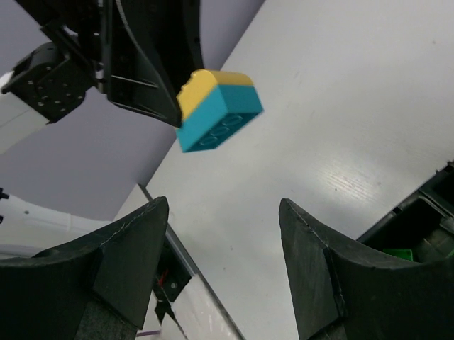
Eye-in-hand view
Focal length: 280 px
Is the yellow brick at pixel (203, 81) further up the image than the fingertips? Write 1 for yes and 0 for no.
1
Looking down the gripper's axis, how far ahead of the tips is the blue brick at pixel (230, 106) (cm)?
5.4 centimetres
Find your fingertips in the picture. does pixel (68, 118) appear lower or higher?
higher
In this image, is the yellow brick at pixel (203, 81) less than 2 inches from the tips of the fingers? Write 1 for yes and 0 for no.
0
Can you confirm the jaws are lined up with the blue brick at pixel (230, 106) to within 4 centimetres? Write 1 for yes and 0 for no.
1
